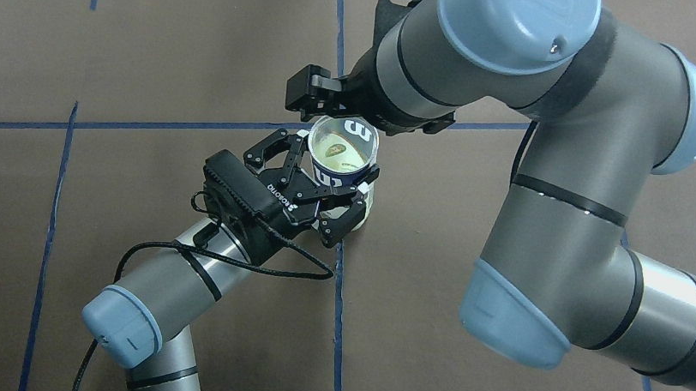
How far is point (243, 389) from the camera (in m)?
0.763
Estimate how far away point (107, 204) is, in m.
0.851
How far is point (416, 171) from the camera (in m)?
0.871
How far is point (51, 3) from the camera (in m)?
0.973
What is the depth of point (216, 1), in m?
0.976
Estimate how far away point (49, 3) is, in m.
0.973
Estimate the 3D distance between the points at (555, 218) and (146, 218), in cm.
63.9
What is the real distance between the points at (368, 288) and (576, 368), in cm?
28.9
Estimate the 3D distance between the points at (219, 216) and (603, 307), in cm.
35.5
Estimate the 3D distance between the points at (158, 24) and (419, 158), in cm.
47.1
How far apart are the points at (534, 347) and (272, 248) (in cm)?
31.3
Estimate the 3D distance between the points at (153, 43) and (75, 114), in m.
0.162
